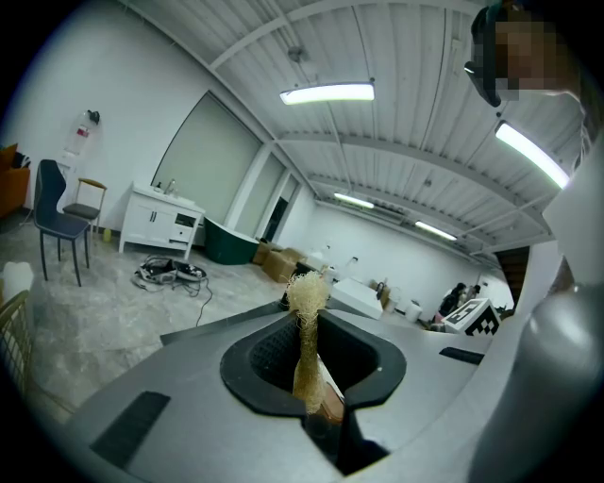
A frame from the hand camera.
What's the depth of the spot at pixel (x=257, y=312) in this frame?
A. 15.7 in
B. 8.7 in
A

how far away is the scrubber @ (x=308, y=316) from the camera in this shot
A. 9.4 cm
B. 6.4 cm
A

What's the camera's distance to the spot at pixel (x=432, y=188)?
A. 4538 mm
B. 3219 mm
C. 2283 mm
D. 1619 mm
C

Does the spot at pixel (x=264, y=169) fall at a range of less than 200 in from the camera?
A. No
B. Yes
B

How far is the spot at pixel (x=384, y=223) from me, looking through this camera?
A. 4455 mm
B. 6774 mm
A

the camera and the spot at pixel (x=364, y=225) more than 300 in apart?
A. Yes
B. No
B

